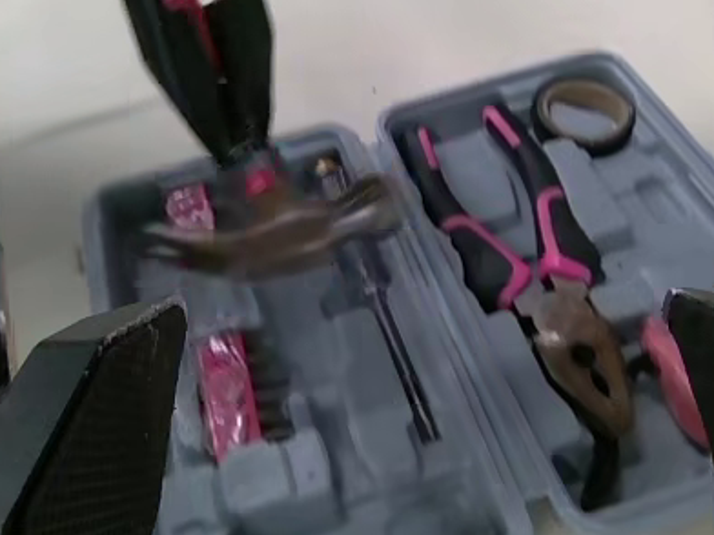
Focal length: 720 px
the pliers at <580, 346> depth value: 24.1 cm
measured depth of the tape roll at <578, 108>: 31.8 cm
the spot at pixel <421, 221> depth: 28.0 cm
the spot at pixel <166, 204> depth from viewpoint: 30.1 cm
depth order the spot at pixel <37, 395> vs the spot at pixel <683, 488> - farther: The spot at pixel <683, 488>
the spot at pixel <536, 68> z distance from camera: 31.9 cm
